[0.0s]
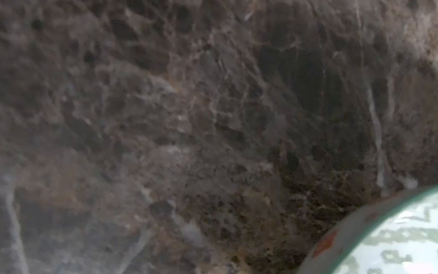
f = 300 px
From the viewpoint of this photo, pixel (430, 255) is 0.106 m away.
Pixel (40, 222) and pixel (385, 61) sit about 0.142 m from each other.
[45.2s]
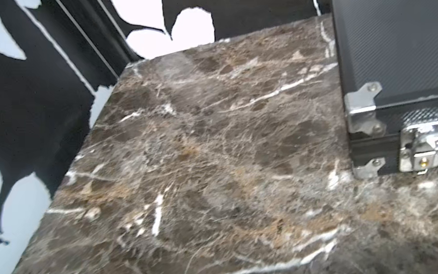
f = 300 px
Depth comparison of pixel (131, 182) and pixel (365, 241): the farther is pixel (131, 182).
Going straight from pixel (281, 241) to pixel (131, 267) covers 0.118 m.
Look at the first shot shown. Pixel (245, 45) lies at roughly 0.117 m from the camera.
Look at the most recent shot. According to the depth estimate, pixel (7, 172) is 0.353 m from the camera.
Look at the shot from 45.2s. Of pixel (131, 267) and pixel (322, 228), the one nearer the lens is pixel (322, 228).
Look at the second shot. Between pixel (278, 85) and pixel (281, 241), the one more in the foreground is pixel (281, 241).
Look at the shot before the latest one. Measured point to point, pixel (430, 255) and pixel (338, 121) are 0.066 m apart.
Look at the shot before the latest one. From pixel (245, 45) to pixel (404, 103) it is 0.073 m.
